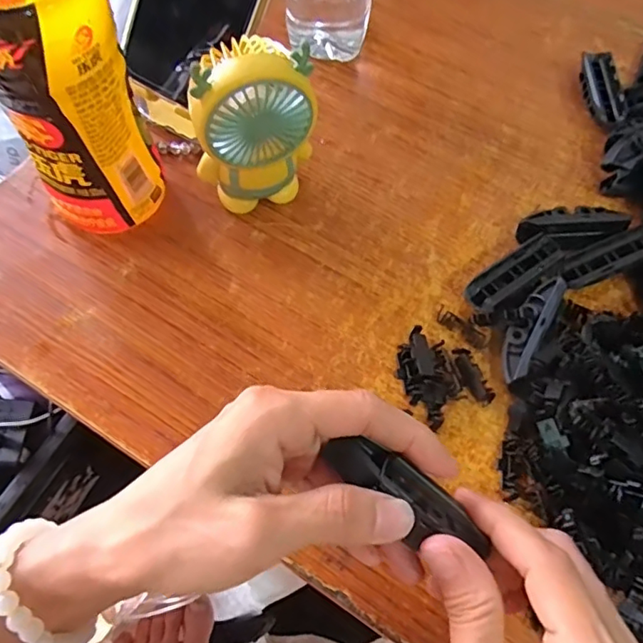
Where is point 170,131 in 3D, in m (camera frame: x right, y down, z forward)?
(-0.107, -0.135, 0.390)

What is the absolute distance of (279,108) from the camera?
29.0cm

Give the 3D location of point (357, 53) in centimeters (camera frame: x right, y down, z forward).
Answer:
(2.9, -21.6, 44.1)

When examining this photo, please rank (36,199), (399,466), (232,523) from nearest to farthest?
(232,523), (399,466), (36,199)

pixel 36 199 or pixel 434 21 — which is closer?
pixel 36 199

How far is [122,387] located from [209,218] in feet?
0.41

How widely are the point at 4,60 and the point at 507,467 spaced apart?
30.7cm

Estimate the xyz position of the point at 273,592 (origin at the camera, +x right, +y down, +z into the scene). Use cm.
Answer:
(-4.4, 25.0, 50.7)

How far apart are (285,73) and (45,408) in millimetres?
460

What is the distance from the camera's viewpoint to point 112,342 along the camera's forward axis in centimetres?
32.0

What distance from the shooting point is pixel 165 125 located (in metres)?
0.39

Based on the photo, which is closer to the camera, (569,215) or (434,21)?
(569,215)

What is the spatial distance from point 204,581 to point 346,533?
0.05 m

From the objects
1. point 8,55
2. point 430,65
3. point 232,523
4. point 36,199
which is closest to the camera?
point 232,523

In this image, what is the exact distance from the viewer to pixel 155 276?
13.45 inches

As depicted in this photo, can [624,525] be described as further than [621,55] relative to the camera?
No

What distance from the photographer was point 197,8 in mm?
329

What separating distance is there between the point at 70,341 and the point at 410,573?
226 millimetres

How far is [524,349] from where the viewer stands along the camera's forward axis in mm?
306

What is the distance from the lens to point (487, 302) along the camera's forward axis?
1.064ft

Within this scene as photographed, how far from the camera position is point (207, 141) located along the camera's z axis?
29.6cm

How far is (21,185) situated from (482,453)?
33.6 cm

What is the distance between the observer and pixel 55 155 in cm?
29.7
